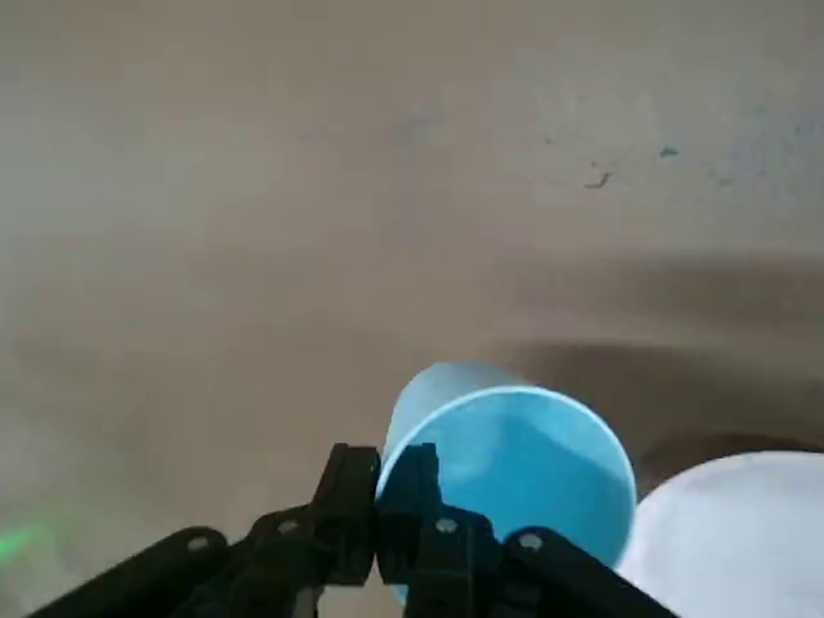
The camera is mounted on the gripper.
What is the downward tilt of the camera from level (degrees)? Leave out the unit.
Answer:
59
